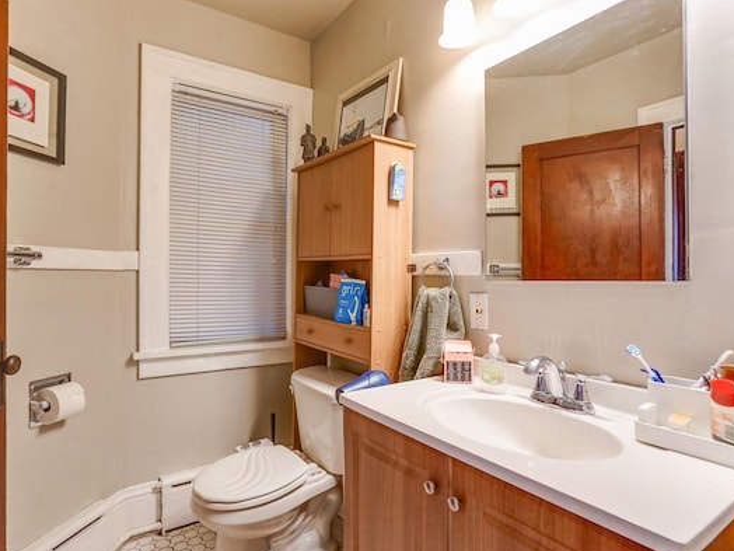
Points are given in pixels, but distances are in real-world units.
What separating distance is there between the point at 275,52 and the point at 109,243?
1342mm

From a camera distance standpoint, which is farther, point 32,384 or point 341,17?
point 341,17

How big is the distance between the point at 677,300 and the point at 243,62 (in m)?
2.09

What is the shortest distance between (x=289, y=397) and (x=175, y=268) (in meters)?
0.92

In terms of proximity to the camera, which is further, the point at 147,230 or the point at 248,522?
the point at 147,230

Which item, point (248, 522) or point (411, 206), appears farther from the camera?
point (411, 206)

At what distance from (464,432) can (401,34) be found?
1.55 meters

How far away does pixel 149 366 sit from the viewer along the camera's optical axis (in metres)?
1.77

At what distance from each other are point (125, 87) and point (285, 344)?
4.69ft

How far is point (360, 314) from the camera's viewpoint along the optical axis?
5.23ft

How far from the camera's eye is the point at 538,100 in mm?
1240

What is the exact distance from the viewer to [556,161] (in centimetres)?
118

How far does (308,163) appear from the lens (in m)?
1.85

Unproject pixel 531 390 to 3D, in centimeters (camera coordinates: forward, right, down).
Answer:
(118, 46, 32)

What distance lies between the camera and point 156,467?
1.79 m

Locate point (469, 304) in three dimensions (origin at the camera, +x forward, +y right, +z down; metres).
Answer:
(1.40, 0.34, 0.10)

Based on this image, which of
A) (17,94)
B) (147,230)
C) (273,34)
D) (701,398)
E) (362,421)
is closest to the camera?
(701,398)

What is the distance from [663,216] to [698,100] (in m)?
0.25

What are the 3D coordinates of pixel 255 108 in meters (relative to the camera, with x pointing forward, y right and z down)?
(2.10, -0.60, -0.88)

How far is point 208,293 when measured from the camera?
196cm

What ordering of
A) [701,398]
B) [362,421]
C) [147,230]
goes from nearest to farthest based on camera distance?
[701,398]
[362,421]
[147,230]

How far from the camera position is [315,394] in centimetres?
164

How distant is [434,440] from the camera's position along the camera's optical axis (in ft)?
2.76
